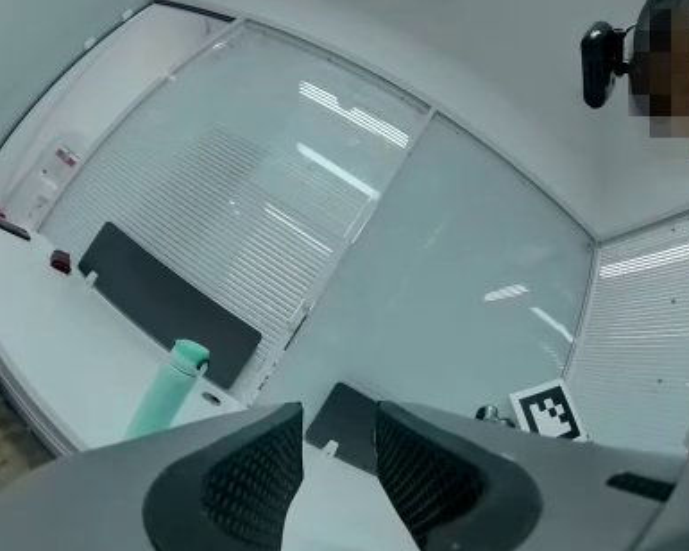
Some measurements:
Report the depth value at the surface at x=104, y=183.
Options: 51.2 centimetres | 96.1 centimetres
96.1 centimetres
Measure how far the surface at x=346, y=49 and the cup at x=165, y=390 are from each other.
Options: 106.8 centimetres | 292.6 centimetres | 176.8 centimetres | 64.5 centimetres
176.8 centimetres
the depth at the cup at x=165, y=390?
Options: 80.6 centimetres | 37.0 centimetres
37.0 centimetres
